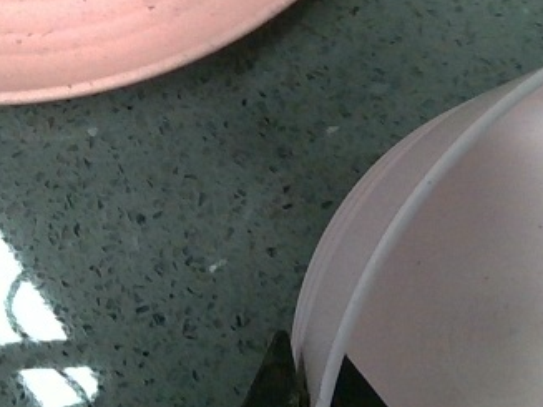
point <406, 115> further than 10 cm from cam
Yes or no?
yes
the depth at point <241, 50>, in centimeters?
The camera is 17.9 cm from point <241, 50>.
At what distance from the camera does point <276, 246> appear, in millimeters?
Depth: 174 mm.
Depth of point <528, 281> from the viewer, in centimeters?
Depth: 15.0 cm.
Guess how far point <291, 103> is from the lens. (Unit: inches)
Somewhere near 7.1 in.
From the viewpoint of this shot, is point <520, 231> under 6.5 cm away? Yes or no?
no
